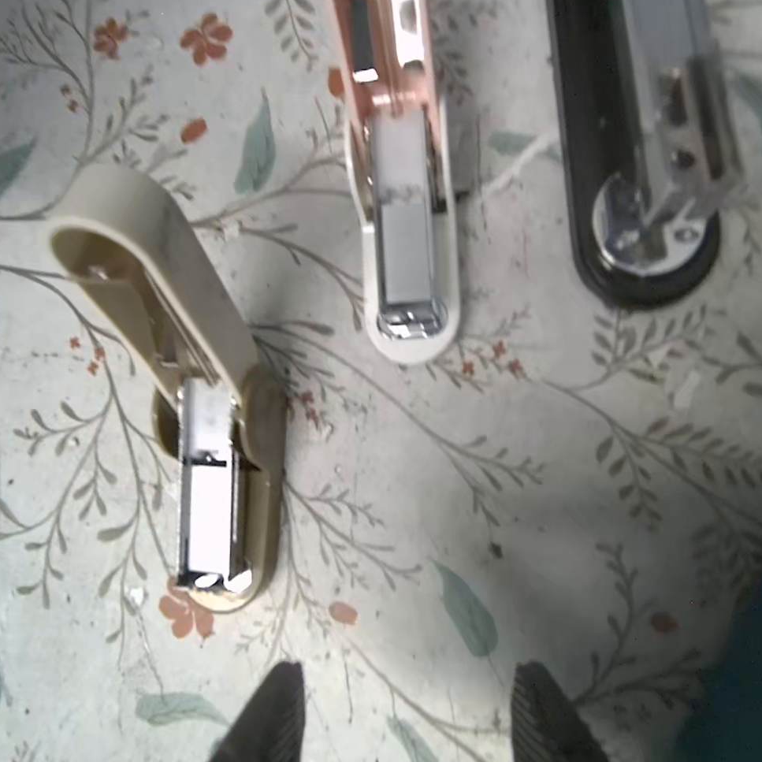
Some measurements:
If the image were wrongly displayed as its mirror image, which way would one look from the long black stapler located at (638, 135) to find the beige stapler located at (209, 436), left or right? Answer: right
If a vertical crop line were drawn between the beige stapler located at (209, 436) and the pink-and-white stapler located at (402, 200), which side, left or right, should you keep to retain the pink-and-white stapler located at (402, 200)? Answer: right
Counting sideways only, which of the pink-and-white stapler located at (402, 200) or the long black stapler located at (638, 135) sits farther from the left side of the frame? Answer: the long black stapler
